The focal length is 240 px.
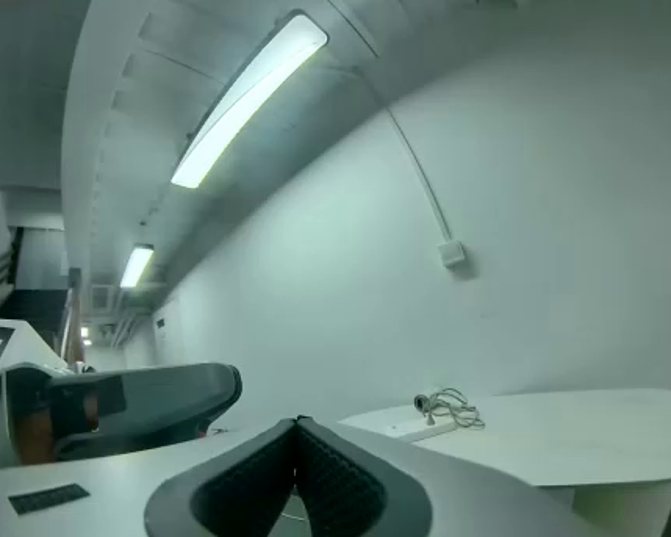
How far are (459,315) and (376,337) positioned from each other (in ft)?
1.239

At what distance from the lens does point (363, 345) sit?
1.099m

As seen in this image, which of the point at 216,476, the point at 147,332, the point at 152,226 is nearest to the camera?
the point at 216,476

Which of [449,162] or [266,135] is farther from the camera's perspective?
[266,135]

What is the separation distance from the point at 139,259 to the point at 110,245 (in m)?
0.548

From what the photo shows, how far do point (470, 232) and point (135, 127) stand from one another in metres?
1.922

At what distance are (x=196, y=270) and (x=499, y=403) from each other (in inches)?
101.36

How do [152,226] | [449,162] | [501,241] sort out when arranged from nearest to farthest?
1. [501,241]
2. [449,162]
3. [152,226]

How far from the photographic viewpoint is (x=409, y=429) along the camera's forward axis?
66.2 centimetres

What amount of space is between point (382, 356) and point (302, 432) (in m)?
1.031

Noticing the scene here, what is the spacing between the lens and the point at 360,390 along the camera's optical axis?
1074 millimetres

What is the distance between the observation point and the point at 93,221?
1.469m

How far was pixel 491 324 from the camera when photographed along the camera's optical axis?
2.668 feet

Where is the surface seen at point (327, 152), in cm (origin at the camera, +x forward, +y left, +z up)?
(134.8, 3.3, 68.5)

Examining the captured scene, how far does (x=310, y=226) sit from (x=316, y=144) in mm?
527

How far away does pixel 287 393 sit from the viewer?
1.336 metres

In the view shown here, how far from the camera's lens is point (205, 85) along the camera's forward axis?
107.9 centimetres

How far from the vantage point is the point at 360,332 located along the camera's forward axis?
44.03 inches

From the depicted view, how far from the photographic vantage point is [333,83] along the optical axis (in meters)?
1.350

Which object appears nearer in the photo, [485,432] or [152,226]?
[485,432]

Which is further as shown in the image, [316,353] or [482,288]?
[316,353]

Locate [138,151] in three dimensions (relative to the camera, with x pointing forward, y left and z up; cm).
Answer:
(122.2, 130.6, 86.2)

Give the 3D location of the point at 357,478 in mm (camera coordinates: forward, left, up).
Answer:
(62, -10, -70)
